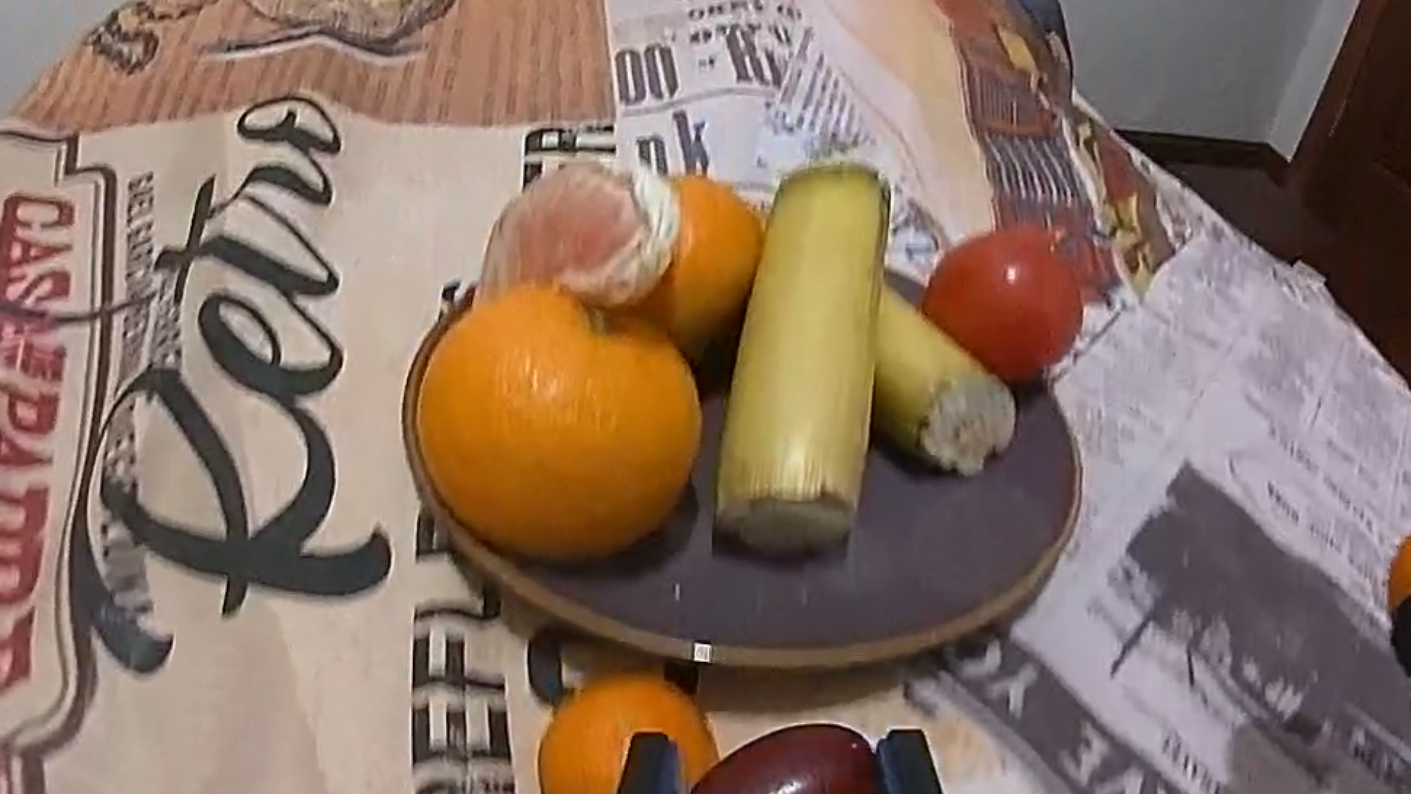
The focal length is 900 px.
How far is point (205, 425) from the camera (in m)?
0.23
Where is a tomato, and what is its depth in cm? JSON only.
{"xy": [1004, 301], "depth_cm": 25.8}
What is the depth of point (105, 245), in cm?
27.5
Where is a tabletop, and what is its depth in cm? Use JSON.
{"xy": [100, 701], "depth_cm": 17.2}
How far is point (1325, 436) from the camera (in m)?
0.31
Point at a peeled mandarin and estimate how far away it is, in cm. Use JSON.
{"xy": [580, 250], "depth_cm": 19.5}
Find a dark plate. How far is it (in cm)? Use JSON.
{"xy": [929, 570], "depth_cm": 22.8}
